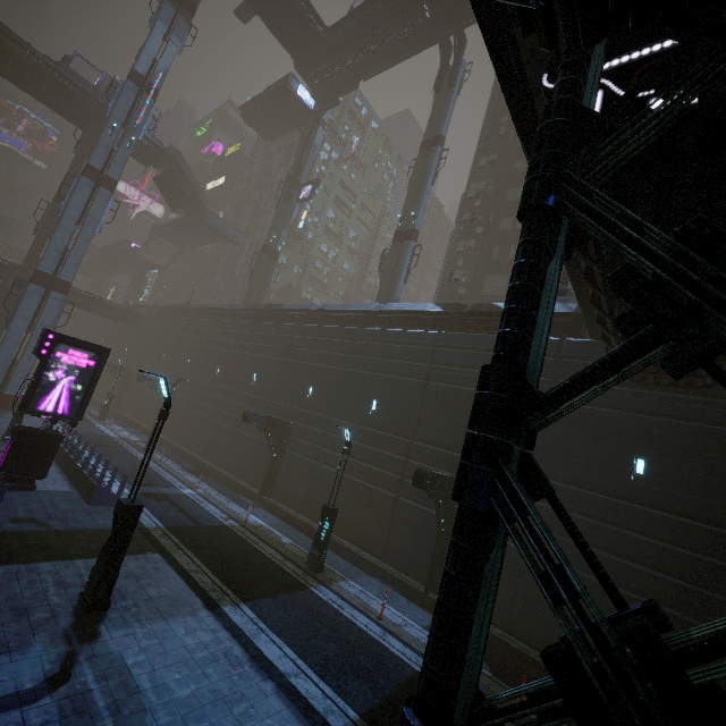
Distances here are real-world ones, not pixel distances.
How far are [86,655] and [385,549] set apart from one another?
13.0 metres

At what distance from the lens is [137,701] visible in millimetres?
6574

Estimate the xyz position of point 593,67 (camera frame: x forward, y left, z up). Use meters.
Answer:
(4.29, -2.73, 3.49)

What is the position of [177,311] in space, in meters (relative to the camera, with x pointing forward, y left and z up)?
(42.62, 21.78, 6.06)

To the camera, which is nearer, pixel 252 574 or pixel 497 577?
pixel 497 577

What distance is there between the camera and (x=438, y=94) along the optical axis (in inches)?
1283

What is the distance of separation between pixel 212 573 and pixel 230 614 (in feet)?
7.44

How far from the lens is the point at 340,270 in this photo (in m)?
64.9

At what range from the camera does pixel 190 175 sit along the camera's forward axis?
44906 millimetres

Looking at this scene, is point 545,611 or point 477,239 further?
point 477,239

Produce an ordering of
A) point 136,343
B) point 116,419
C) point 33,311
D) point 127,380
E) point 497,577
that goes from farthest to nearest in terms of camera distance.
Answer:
1. point 136,343
2. point 127,380
3. point 116,419
4. point 33,311
5. point 497,577

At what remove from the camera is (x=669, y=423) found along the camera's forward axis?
501 inches

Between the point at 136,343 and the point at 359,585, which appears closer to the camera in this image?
the point at 359,585

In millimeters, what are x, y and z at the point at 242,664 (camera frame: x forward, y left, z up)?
(8227, 2738, -6825)

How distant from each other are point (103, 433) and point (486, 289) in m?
32.9

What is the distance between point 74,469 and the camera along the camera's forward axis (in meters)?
16.3

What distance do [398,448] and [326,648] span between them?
33.2 ft

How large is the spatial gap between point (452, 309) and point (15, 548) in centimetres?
1961

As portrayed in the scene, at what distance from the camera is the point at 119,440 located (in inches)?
1059

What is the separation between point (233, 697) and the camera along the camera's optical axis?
7270mm

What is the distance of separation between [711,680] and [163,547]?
47.1ft

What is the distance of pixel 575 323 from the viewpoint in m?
16.0

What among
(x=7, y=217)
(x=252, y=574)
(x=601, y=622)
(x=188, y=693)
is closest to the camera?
(x=601, y=622)
